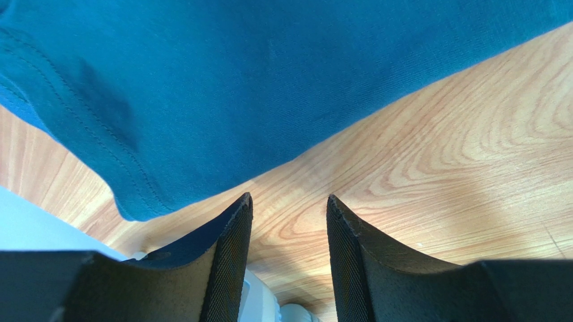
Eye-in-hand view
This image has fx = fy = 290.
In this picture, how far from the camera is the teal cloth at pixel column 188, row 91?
5.1 inches.
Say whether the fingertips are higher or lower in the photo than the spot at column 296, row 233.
Higher.
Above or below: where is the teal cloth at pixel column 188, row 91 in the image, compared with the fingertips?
Above.
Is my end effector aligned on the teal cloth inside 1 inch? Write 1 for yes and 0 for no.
0
